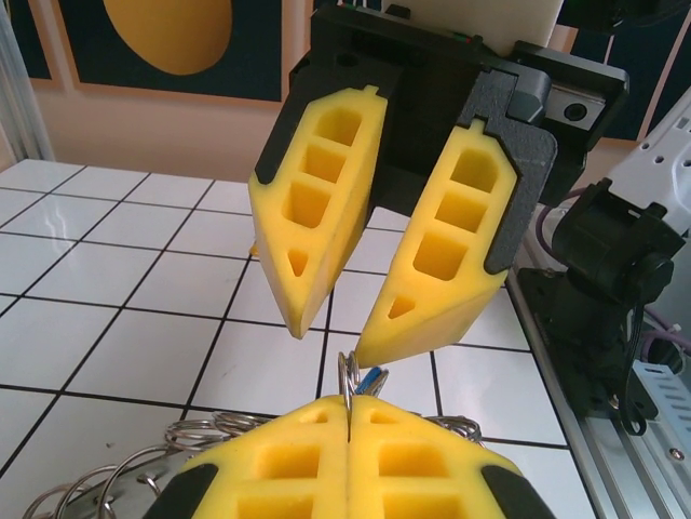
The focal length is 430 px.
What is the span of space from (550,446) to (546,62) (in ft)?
1.01

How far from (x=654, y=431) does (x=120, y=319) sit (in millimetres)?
475

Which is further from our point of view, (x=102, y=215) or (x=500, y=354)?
(x=102, y=215)

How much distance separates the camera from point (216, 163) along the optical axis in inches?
27.39

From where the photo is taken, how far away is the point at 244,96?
2.089 feet

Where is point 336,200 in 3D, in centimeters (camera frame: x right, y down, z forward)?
(-0.2, -1.5, 10.5)

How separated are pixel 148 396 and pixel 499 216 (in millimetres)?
323

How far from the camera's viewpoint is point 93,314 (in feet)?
1.32

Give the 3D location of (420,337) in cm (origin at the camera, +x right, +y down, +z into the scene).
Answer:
(1.9, 1.8, 10.4)

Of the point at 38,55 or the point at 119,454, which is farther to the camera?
the point at 38,55

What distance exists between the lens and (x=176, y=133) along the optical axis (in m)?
0.67

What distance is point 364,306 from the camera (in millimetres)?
444

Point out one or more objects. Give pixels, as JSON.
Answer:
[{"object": "keyring", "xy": [347, 372]}, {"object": "blue tag", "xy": [369, 377]}]

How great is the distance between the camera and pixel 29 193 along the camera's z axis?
1.874 ft

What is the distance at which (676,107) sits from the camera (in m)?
0.33

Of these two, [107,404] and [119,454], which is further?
[107,404]

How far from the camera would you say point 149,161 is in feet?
2.30

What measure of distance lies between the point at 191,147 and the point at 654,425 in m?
0.68
